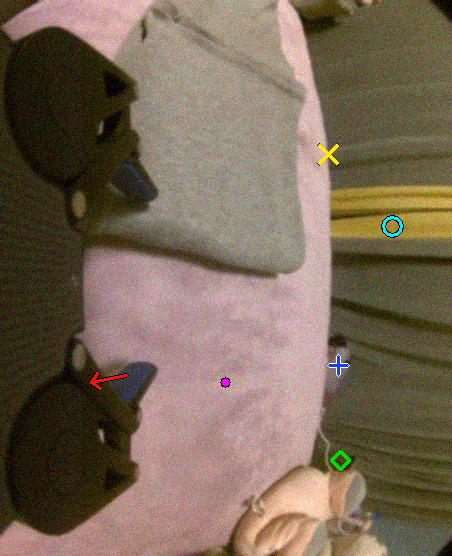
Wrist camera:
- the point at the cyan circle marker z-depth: 91.4 centimetres
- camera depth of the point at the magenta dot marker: 26.2 centimetres
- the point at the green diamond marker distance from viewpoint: 92.1 centimetres
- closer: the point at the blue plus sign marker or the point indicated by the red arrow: The point indicated by the red arrow
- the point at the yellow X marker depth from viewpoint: 108.2 centimetres
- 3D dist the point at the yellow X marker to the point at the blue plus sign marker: 102.4 centimetres
